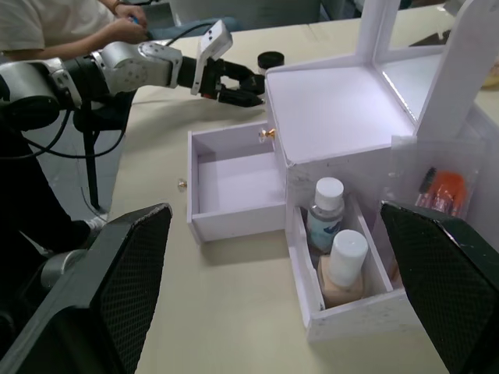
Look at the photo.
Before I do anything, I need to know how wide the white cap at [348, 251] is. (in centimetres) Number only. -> 2.2
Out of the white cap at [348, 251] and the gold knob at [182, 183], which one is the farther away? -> gold knob
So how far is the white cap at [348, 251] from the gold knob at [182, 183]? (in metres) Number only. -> 0.233
